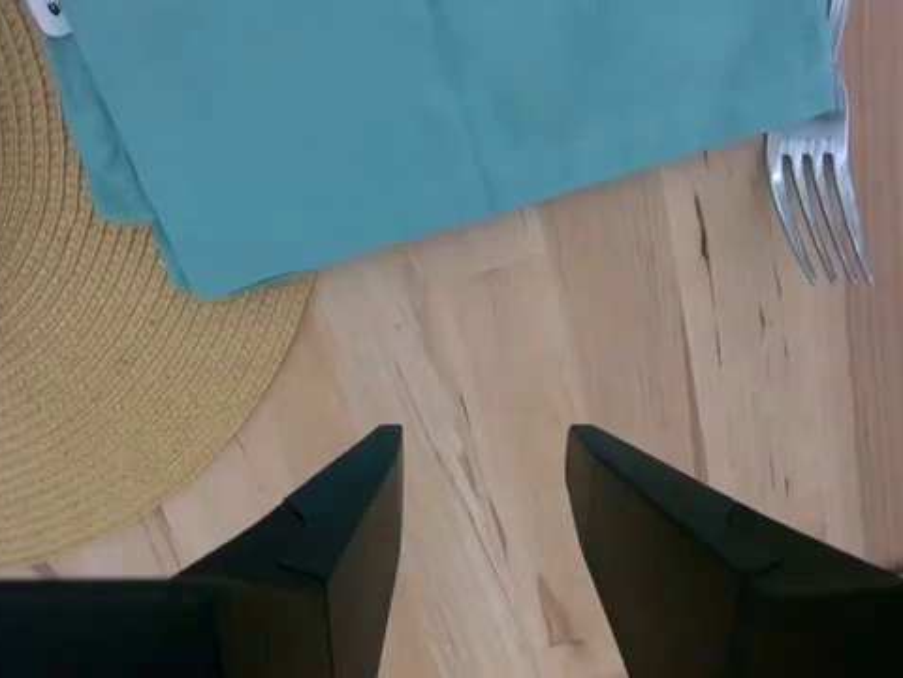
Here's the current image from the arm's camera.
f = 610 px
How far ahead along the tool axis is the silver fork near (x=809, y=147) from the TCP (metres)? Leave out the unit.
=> 0.119
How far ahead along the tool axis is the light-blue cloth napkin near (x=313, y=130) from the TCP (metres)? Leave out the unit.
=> 0.120
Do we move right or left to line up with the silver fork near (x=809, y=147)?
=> right
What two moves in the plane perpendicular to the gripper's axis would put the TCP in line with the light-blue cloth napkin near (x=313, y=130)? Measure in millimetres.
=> left: 49 and up: 50
